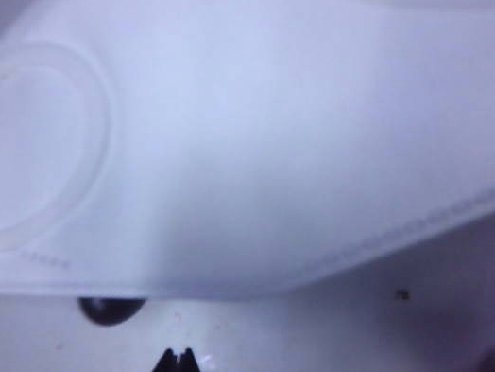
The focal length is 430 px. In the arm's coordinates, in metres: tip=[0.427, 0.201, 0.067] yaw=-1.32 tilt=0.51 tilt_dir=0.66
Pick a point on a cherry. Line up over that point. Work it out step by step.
Cherry: pixel (110, 309)
Where the gripper would land: (210, 304)
Offset right in the image ~ -0.022 m
Offset up in the image ~ 0.004 m
Image right, in the arm's axes = (cos(yaw), sin(yaw)) = (cos(-1.32), sin(-1.32)) = (0.248, -0.969)
Image up, in the arm's axes = (-sin(yaw), cos(yaw)) = (0.969, 0.248)
Move = offset right * image right + offset up * image up = -0.022 * (0.248, -0.969) + 0.004 * (0.969, 0.248) = (-0.002, 0.022) m
Target = tip + move = (0.427, 0.201) + (-0.002, 0.022) = (0.425, 0.223) m
Length of the move = sqrt((-0.002)**2 + 0.022**2) = 0.022 m
Lined up before the move (within 0.02 m)? 0.022 >= 0.02, so no
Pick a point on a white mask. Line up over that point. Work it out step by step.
White mask: pixel (222, 140)
Where the gripper would land: (210, 304)
Offset right in the image ~ 0.003 m
Offset up in the image ~ 0.047 m
Image right, in the arm's axes = (cos(yaw), sin(yaw)) = (cos(-1.32), sin(-1.32)) = (0.248, -0.969)
Image up, in the arm's axes = (-sin(yaw), cos(yaw)) = (0.969, 0.248)
Move = offset right * image right + offset up * image up = 0.003 * (0.248, -0.969) + 0.047 * (0.969, 0.248) = (0.046, 0.009) m
Target = tip + move = (0.427, 0.201) + (0.046, 0.009) = (0.473, 0.210) m
Length of the move = sqrt(0.046**2 + 0.009**2) = 0.047 m
Lined up before the move (within 0.02 m)? 0.047 >= 0.02, so no
